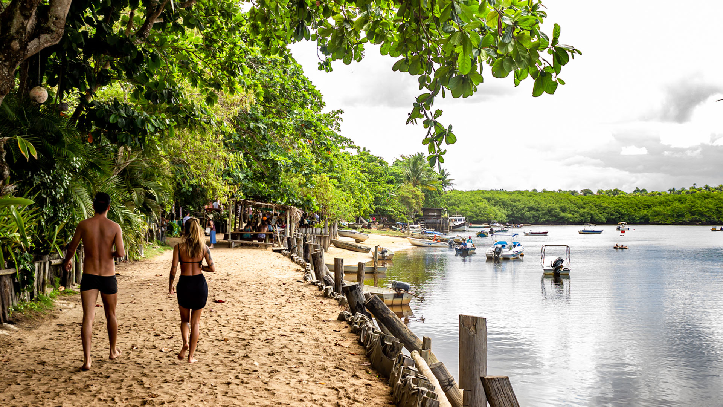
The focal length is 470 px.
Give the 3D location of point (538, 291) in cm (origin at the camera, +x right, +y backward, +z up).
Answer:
(894, -2383, -442)

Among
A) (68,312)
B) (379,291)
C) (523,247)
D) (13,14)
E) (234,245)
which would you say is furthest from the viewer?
(523,247)

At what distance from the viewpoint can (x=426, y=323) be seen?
602 inches

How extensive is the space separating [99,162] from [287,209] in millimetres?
16134

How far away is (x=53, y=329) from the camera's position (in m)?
6.23

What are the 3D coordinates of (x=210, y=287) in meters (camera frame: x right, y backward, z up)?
(-3.33, -10.40, -1.84)

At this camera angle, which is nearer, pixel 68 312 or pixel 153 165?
pixel 68 312

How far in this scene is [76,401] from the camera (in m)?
3.76

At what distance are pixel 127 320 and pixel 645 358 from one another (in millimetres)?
13315

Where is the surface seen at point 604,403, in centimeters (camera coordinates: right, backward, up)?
(518, -1008, -427)

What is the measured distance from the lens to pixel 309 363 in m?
5.27

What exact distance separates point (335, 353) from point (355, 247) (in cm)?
2950

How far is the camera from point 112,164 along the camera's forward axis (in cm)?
1012

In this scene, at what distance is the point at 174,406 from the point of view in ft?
12.4

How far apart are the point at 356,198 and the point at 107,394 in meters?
34.3

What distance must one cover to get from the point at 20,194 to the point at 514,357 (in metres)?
11.4

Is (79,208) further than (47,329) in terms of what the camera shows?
Yes

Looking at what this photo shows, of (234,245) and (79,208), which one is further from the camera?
(234,245)

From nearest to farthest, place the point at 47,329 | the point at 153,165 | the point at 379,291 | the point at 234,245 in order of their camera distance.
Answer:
1. the point at 47,329
2. the point at 153,165
3. the point at 379,291
4. the point at 234,245

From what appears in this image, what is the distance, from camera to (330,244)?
119ft

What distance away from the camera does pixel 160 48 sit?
21.6 ft

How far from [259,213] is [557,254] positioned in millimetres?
31065

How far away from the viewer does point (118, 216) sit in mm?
9398
